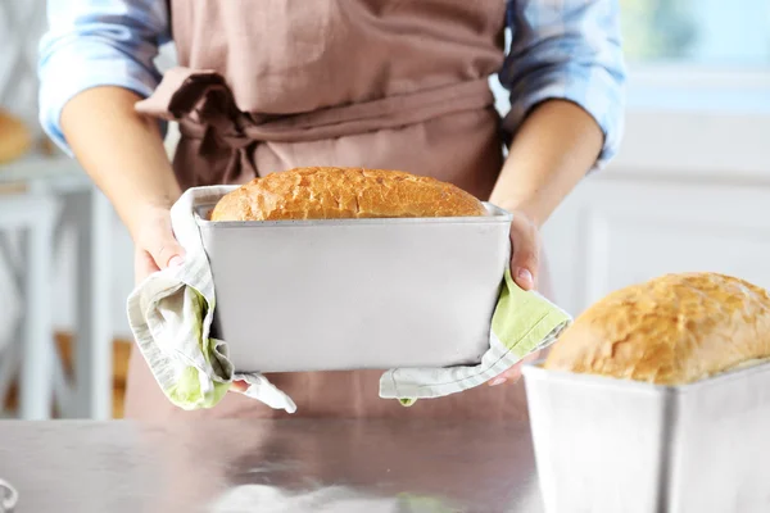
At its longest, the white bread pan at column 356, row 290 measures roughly 0.21 m.
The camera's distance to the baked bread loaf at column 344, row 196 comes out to 1.34 m.
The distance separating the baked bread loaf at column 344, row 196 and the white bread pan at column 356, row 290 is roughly 0.08 m.
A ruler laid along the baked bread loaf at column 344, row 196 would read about 0.20 m.
